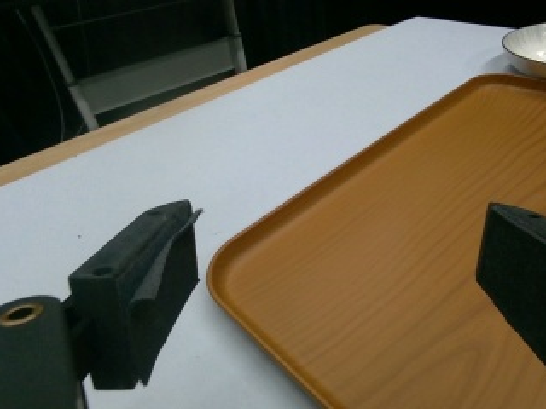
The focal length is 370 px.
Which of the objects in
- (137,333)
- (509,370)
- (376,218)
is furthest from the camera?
(376,218)

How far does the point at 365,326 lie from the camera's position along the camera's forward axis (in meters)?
0.185

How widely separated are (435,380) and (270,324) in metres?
0.084

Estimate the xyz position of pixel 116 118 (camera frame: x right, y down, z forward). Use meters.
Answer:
(-0.671, -0.373, 1.645)

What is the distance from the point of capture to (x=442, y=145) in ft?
0.991

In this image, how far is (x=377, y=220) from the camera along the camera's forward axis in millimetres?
245

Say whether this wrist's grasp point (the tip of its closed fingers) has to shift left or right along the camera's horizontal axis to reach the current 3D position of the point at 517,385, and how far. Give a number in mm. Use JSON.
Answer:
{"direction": "right", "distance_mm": 87}

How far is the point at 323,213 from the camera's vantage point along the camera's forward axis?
25.8 cm

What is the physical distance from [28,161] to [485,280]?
464 mm

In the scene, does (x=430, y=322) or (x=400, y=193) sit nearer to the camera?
(x=430, y=322)

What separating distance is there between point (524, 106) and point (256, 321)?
323 millimetres

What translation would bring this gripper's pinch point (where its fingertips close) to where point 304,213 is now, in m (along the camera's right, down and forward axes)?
(0.004, 0.000, 0.148)

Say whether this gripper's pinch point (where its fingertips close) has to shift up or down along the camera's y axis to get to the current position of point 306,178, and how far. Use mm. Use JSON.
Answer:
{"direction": "up", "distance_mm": 28}

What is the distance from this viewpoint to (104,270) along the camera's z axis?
6.9 centimetres

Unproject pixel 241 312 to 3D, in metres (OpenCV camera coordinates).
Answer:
(-0.017, 0.059, 0.203)

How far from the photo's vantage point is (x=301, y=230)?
0.248 metres

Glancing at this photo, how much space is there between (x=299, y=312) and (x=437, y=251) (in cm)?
9.2

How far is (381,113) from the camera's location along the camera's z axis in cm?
37.1

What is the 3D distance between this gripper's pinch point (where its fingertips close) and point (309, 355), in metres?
0.095

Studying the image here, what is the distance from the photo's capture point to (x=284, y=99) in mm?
429

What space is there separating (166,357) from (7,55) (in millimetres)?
1592

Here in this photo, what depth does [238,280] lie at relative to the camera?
0.728 feet

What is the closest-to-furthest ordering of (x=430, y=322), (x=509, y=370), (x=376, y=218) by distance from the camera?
(x=509, y=370), (x=430, y=322), (x=376, y=218)

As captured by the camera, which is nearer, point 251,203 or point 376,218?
point 376,218

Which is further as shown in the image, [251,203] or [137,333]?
[251,203]

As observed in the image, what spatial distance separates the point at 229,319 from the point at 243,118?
25.1cm

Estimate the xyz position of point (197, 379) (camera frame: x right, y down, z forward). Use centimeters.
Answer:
(-3.6, 8.5, 18.2)
